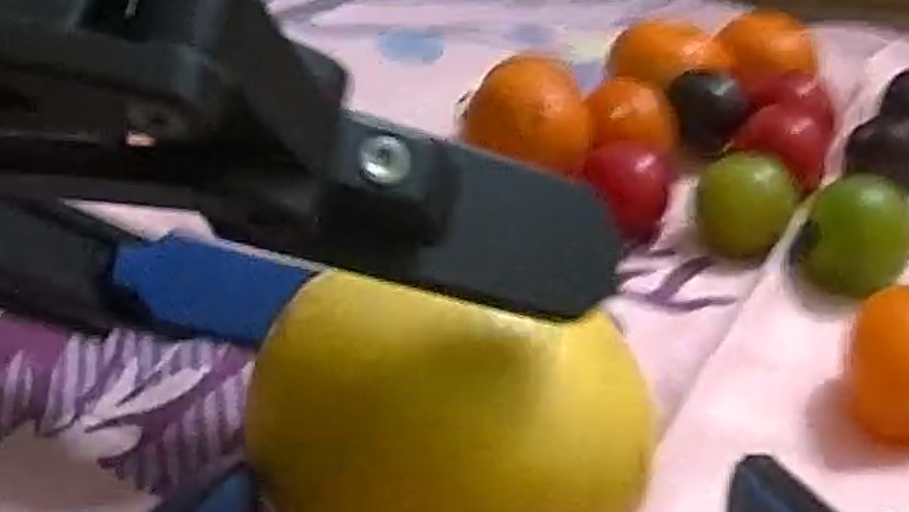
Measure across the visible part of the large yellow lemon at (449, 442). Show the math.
True span ≈ 5.7 cm
Opposite edges: (246, 412), (648, 472)
Apparent span = √((648 - 246)² + (472 - 412)²) = 406 px
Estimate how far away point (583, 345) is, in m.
0.14
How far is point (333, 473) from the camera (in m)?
0.13
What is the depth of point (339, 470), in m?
0.13
